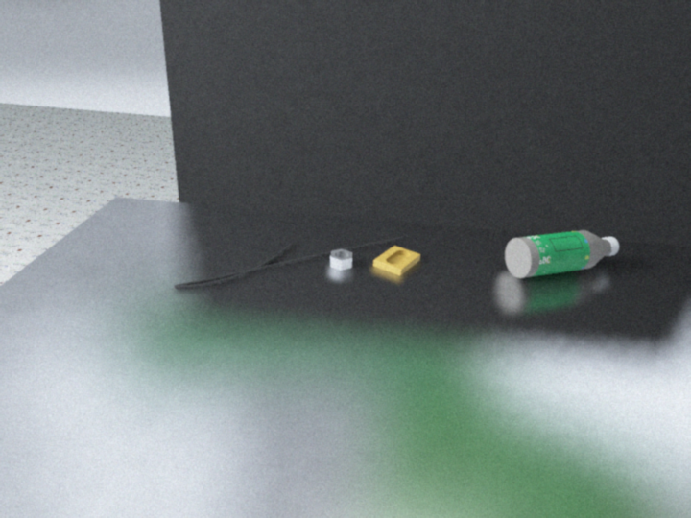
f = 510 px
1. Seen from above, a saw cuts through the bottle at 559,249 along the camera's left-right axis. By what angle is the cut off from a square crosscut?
Around 68°.
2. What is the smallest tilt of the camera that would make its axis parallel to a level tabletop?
Around 28°.
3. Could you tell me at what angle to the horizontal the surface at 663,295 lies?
Around 0°.
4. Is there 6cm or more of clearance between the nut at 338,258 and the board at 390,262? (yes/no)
No.
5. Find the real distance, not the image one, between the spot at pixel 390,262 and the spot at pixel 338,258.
Around 9cm.
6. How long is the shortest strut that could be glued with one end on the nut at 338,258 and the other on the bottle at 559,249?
Around 24cm.
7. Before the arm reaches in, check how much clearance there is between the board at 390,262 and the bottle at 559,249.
Around 13cm.
